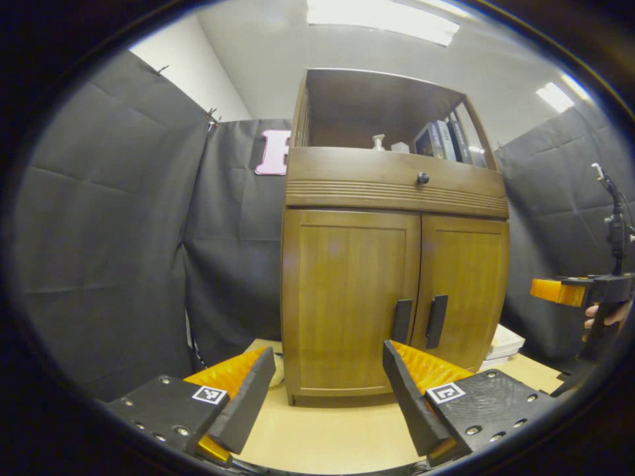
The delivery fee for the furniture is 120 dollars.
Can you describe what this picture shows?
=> A two-finger gripper is in front of a wooden cabinet with closed doors, with dark fabric hung on either side.
Tell me the distance between the drawer knob @ (423, 178) and the point at (210, 248). (in cm) No need to be exact.
=> roughly 89 centimeters
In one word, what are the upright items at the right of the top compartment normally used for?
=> Reading
In terms of distance to the camera, which is greater: the shoe cabinet @ (393, 264) or the point at (210, 248)?
=> the point at (210, 248)
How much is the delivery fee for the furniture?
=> The delivery fee is 120 dollars.
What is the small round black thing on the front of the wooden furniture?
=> A drawer knob
